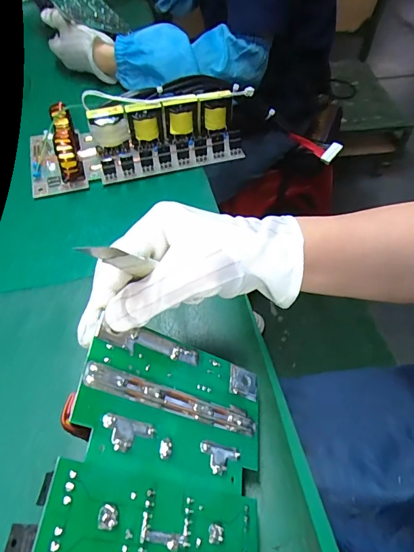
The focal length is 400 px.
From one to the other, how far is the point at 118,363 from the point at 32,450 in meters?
0.127

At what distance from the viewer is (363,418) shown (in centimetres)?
38.9

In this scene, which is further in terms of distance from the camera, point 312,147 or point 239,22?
point 239,22

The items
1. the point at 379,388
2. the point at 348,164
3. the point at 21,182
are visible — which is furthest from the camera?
the point at 348,164

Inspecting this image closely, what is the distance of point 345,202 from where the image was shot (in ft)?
5.085

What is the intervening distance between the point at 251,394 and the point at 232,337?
7.6 centimetres

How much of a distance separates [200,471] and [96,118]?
40.7 cm

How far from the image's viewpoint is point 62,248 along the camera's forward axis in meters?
0.420

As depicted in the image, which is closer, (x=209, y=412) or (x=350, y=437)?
(x=209, y=412)

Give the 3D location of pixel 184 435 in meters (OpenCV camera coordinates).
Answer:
(-0.014, 0.095, 0.237)

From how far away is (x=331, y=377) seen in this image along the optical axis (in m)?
0.428

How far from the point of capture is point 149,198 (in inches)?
18.10

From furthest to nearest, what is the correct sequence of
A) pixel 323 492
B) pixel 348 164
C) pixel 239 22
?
pixel 348 164
pixel 239 22
pixel 323 492

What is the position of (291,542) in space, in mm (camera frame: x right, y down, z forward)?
(55, 172, 256)

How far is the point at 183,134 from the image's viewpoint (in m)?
0.507

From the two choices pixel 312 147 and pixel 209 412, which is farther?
pixel 312 147

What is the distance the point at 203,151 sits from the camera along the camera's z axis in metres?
0.496

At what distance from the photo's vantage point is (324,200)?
1.058 meters

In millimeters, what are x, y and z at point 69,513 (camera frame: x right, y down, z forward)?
(-63, 109, 181)

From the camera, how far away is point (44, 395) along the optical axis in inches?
12.66

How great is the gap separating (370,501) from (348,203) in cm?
136.7

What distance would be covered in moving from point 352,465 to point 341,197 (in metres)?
1.357
